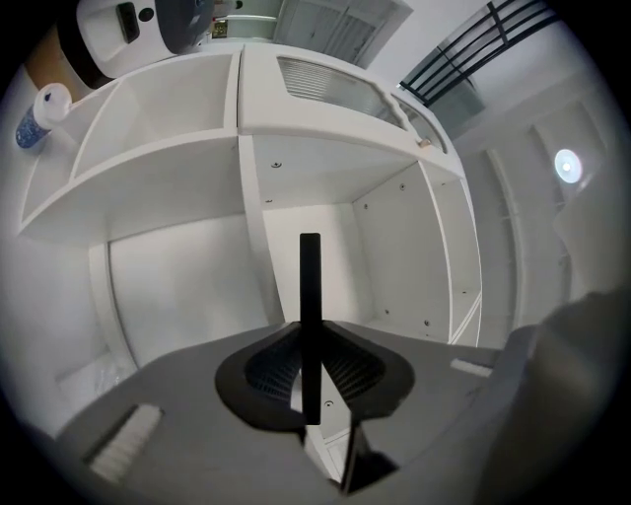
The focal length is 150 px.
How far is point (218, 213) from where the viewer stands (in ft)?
1.021

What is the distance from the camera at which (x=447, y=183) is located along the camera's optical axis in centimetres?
39.4

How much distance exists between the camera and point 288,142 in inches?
6.02

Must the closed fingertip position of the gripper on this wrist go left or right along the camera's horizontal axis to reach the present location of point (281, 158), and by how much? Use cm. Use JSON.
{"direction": "left", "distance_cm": 5.2}

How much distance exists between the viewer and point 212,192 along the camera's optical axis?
215mm

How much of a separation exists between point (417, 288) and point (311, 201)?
340mm

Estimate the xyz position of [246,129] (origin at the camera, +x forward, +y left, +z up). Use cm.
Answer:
(11.7, 6.7, 12.1)

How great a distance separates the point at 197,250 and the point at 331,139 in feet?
1.215

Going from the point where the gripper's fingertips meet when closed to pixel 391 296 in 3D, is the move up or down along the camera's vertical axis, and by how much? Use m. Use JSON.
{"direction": "down", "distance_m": 0.074}

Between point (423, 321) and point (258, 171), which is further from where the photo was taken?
point (423, 321)

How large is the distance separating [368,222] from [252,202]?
364 millimetres

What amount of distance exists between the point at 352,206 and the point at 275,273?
1.029 ft

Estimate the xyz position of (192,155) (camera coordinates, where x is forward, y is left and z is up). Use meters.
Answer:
(0.120, 0.134, 0.105)

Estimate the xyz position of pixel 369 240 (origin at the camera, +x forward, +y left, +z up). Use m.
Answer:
(0.425, -0.164, 0.030)

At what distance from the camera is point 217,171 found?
6.49 inches

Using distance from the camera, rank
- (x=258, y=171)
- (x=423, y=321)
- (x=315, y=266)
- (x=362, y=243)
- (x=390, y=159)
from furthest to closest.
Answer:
(x=362, y=243), (x=423, y=321), (x=390, y=159), (x=258, y=171), (x=315, y=266)

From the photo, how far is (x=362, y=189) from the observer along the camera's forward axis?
1.180 feet

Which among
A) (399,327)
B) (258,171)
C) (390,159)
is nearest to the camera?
(258,171)

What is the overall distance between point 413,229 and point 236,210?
0.406m

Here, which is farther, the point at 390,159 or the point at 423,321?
the point at 423,321

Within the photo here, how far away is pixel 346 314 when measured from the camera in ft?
1.371

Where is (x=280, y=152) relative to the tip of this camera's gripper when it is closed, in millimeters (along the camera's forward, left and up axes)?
(57, 50, 178)

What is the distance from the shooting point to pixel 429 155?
243 mm

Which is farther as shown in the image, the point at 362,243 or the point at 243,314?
the point at 362,243

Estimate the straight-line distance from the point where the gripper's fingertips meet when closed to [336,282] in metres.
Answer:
0.316

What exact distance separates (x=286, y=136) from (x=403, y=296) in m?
0.407

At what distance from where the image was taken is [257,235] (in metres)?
0.120
